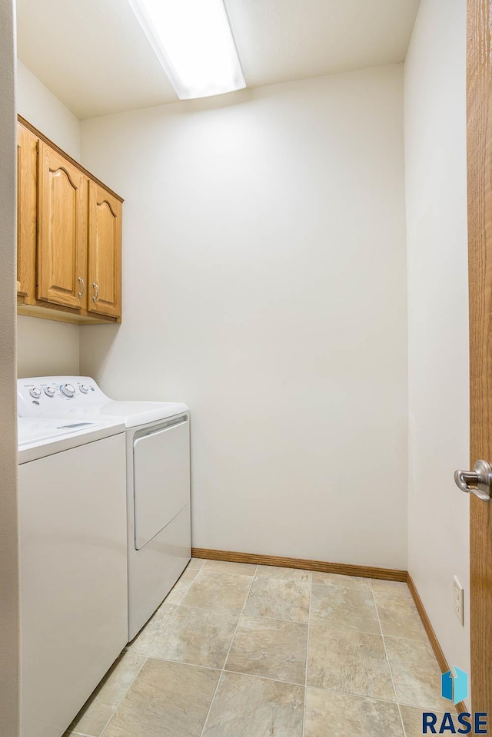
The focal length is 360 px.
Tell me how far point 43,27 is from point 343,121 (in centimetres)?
155

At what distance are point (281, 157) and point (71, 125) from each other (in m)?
1.38

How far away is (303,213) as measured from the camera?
6.70ft

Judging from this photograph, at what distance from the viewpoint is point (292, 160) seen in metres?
2.06

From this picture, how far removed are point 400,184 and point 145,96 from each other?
62.0 inches

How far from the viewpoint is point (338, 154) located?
2.00m

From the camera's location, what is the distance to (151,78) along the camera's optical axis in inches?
80.0

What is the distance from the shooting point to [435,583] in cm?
141

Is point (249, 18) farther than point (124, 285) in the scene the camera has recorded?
No

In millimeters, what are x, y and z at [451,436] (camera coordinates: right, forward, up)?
(700, 1237, -232)

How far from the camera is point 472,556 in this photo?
0.66 metres

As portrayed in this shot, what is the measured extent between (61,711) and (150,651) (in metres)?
0.41

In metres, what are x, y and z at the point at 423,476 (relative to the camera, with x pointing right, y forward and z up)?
(0.78, 1.60, -0.47)

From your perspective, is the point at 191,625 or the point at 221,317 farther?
the point at 221,317

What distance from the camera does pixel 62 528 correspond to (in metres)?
1.09

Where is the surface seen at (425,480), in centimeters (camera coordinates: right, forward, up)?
(78, 157, -49)

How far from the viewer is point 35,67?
197cm

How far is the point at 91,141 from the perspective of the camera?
2.36 metres

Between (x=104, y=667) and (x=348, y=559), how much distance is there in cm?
127

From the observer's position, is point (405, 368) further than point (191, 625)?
Yes

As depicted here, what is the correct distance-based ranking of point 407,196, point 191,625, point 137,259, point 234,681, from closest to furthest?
point 234,681
point 191,625
point 407,196
point 137,259

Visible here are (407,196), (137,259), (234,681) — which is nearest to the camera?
(234,681)

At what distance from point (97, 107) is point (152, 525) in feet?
8.11
